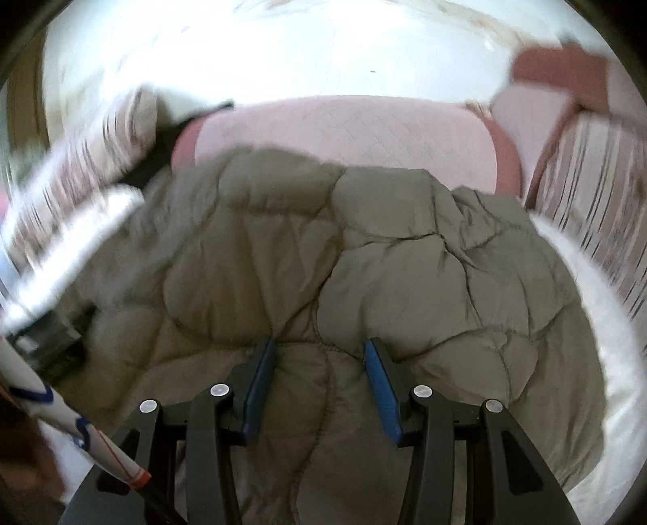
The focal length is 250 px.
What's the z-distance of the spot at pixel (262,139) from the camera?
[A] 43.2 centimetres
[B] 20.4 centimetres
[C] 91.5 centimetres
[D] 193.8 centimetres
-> A
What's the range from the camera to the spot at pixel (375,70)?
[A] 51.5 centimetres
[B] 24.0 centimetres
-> A
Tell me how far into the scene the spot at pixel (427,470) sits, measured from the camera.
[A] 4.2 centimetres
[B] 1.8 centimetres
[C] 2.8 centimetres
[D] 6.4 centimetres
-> A
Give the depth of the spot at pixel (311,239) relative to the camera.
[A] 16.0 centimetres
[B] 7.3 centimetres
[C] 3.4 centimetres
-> A
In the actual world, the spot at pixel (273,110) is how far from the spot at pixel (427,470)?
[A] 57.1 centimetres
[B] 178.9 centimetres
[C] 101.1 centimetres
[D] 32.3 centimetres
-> A
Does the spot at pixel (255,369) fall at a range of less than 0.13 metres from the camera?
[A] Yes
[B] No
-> A
